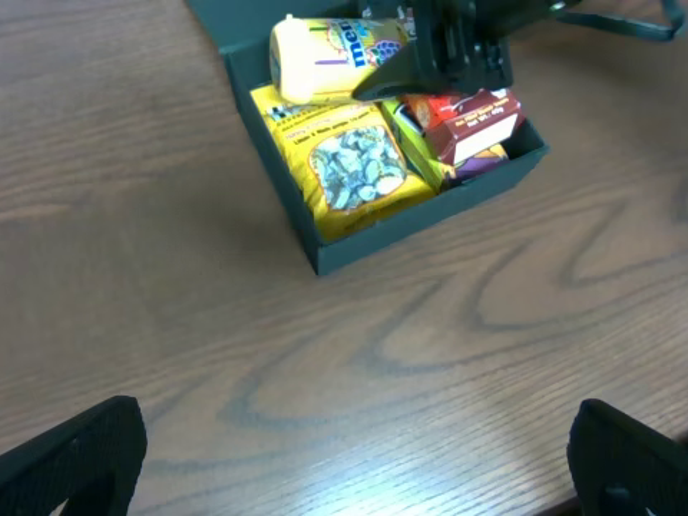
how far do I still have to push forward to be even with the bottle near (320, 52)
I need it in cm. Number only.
32.8
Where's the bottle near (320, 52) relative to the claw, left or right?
left
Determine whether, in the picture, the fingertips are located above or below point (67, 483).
above
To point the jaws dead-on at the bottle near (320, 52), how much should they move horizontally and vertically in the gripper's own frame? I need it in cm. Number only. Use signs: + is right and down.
(-2.7, -5.8)
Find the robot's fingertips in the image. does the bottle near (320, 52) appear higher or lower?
higher
